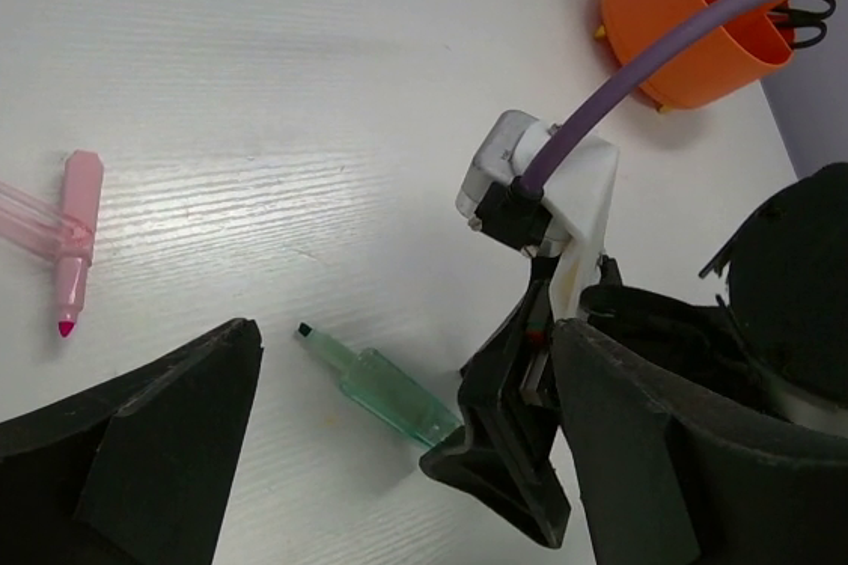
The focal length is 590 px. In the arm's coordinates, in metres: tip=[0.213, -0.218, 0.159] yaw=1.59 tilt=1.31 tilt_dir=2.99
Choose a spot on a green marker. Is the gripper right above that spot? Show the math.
Green marker: at (374, 383)
Going straight down, the gripper lands at: (246, 401)
Gap right in the image ≈ 0.062 m
Gap up in the image ≈ 0.013 m
Image right, in the arm's axes = (cos(yaw), sin(yaw)) = (cos(1.59), sin(1.59)) = (-0.019, 1.000)
Image up, in the arm's axes = (-sin(yaw), cos(yaw)) = (-1.000, -0.019)
Move = gap right × image right + gap up × image up = 0.062 × (-0.019, 1.000) + 0.013 × (-1.000, -0.019) = (-0.014, 0.062) m
New position = tip + move = (0.213, -0.218) + (-0.014, 0.062) = (0.199, -0.156) m
Length of the move = √((-0.014)² + 0.062²) = 0.064 m
Lined up (within 0.02 m)? 0.064 ≥ 0.02, so no
